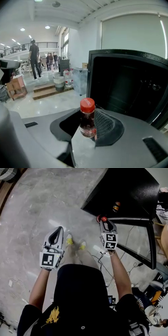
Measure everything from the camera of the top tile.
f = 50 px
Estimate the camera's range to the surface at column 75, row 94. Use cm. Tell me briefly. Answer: Seen from the camera, the surface at column 75, row 94 lies at a depth of 166.4cm.
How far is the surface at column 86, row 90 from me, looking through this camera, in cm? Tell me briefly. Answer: Measured from the camera, the surface at column 86, row 90 is 164.7cm away.
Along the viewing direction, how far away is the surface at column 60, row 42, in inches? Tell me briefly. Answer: The surface at column 60, row 42 sits 205.7in from the camera.
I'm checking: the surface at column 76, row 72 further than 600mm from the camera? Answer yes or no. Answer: Yes
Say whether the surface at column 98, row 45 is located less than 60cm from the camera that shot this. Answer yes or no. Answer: No
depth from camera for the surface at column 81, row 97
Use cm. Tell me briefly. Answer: Measured from the camera, the surface at column 81, row 97 is 151.7cm away.
